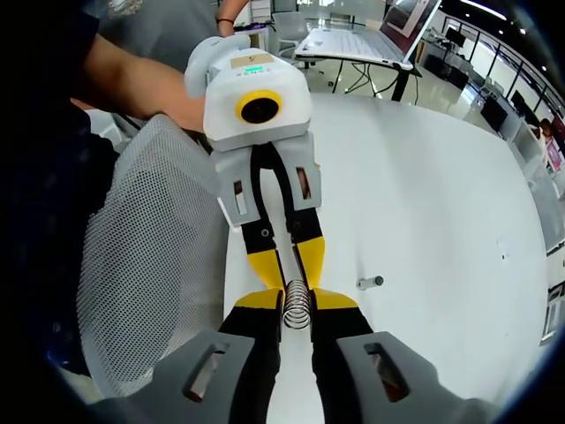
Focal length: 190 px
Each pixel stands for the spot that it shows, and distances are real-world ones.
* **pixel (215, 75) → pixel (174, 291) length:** 24.7cm
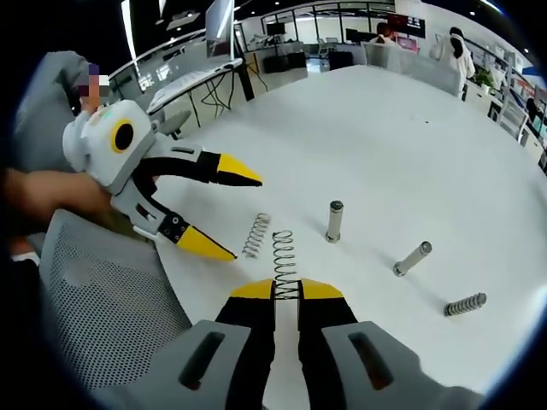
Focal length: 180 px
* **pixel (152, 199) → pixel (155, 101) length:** 38.9cm
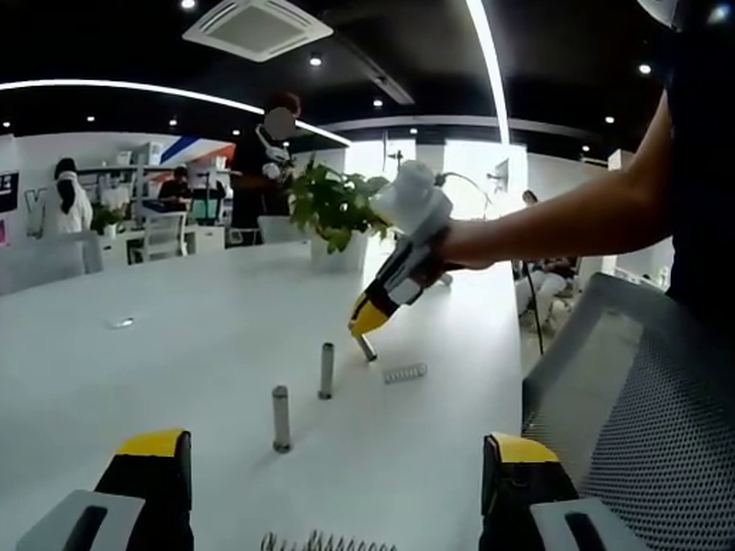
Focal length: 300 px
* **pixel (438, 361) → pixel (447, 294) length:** 39.6cm
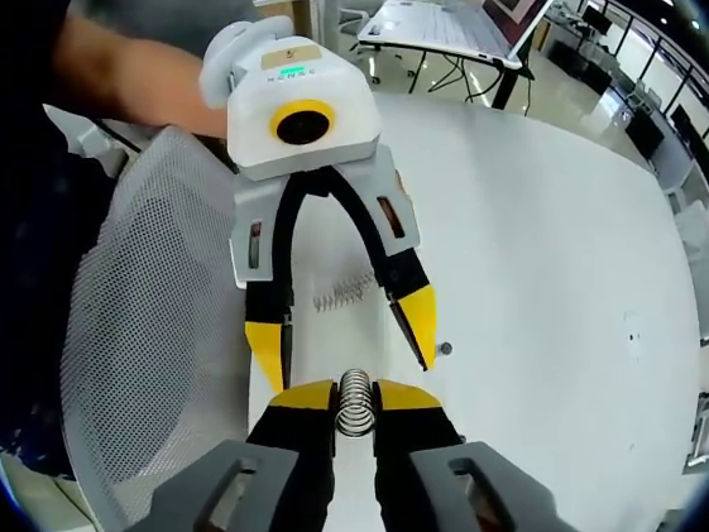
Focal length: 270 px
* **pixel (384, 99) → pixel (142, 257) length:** 46.9cm
